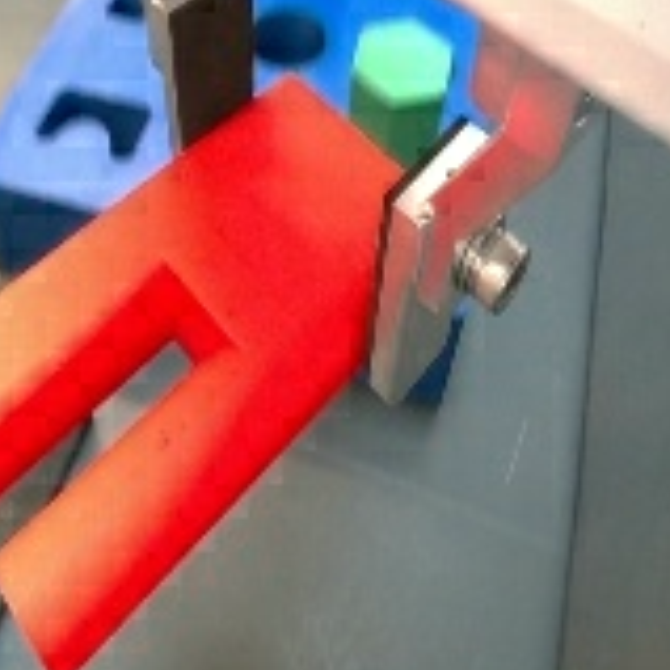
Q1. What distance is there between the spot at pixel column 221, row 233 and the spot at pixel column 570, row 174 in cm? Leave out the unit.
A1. 30.2

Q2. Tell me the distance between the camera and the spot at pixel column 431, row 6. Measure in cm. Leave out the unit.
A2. 37.7

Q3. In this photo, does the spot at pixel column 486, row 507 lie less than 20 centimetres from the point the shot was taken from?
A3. No

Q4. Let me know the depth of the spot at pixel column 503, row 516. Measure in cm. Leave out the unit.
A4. 28.4

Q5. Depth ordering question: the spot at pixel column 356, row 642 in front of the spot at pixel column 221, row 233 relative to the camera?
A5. No

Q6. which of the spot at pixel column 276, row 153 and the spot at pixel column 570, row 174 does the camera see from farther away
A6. spot at pixel column 570, row 174

